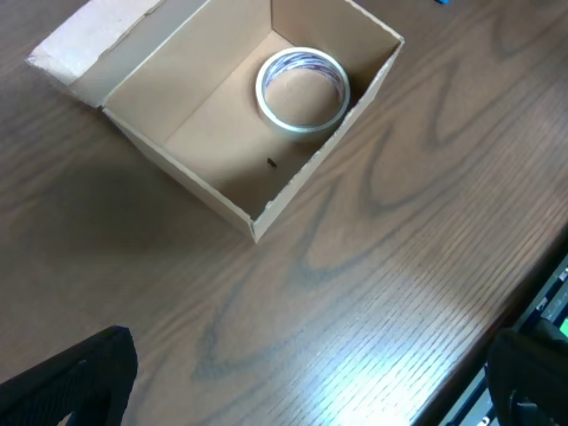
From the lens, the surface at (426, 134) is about 39 cm away.
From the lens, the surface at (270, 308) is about 35 cm away.
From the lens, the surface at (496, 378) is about 9 cm away.
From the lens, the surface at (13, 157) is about 37 cm away.
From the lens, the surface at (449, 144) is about 38 cm away.
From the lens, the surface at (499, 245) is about 36 cm away.
